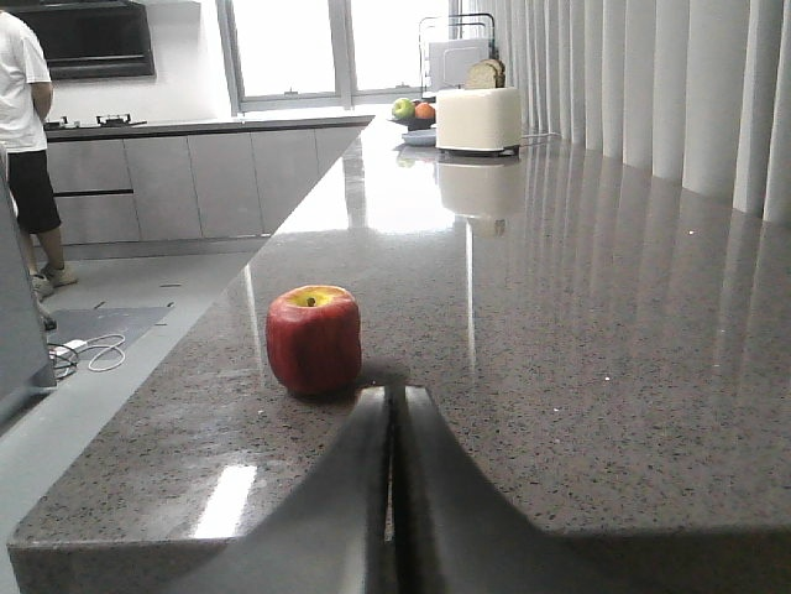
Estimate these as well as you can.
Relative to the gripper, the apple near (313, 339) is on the left.
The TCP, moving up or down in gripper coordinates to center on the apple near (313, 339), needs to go 11.5 centimeters down.
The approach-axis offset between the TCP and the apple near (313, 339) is 26.0 centimeters.
